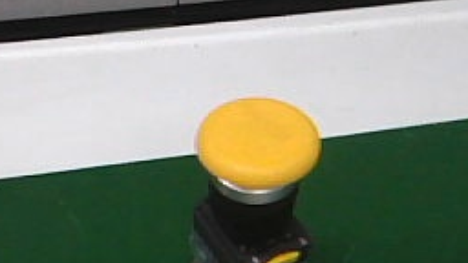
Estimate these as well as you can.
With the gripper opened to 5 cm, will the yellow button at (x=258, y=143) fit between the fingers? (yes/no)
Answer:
yes
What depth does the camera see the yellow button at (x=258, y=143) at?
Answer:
26.2 cm
